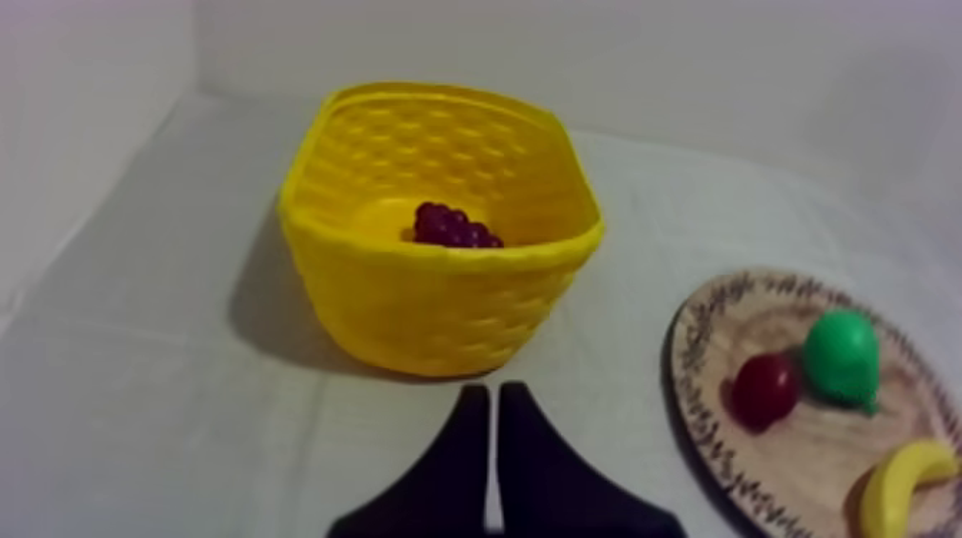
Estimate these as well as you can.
### Exceeds 0.1 meters in width: the yellow basket?
yes

### What's the distance from my viewpoint to the grey-white cloth? Tell me briefly.
Close to 0.304 meters.

### Is the banana farther from the camera than the green pear, or is it the other way around? Answer in a sentence.
It would be the green pear.

